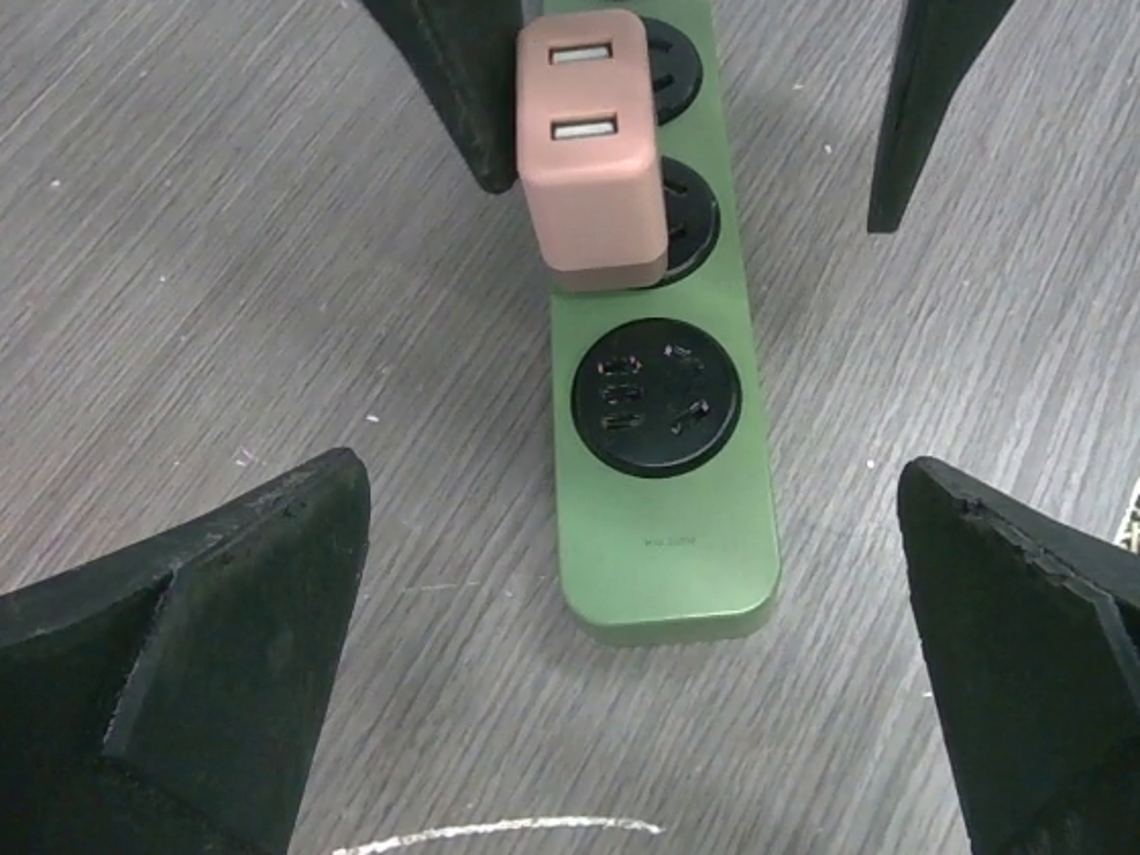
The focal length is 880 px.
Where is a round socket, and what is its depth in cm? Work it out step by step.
Pixel: (656, 397)
Edge pixels: (573, 397), (739, 397)
Span in the image = 739 - 573 = 166 px
True span ≈ 3.5 cm
Distance from the camera = focal length · true span / span in the image = 880 · 3.5 / 166 = 18.6 cm
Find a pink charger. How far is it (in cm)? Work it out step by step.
Pixel: (585, 76)
Edge pixels: (574, 15), (601, 290)
Span in the image = √((601 - 574)² + (290 - 15)²) = 276 px
True span ≈ 5.5 cm
Distance from the camera = focal length · true span / span in the image = 880 · 5.5 / 276 = 17.5 cm
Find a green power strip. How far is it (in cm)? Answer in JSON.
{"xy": [668, 530], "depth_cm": 17.9}
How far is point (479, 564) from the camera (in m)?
0.207
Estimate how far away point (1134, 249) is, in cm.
23.0
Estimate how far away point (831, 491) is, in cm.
20.9
